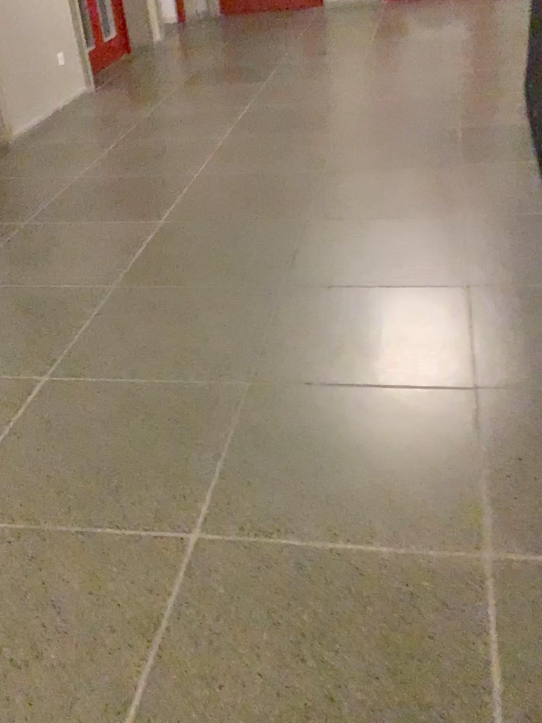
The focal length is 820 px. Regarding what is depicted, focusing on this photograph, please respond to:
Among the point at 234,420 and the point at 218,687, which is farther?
the point at 234,420

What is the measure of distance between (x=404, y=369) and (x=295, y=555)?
84 cm

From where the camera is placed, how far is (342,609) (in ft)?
5.82

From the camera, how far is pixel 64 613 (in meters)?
1.83

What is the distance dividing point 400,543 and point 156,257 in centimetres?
193

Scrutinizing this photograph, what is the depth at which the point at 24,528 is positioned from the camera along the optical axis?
2078mm

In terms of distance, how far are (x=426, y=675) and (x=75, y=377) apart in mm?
1533

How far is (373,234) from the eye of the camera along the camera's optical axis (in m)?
3.44

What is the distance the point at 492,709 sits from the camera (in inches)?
60.5

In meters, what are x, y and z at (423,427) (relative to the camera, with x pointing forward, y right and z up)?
(2.29, 0.42, -0.18)

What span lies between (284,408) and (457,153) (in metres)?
2.38

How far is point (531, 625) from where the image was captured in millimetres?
1699

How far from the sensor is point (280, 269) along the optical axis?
10.6 ft

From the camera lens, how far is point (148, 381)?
2.63 meters

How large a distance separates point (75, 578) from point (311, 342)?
116 cm

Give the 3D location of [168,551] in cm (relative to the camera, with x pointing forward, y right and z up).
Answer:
(197, -24, -45)

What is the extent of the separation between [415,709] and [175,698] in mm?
459

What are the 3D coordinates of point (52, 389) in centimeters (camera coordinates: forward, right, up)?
(264, -70, -9)

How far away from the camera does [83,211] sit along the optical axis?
13.2 feet
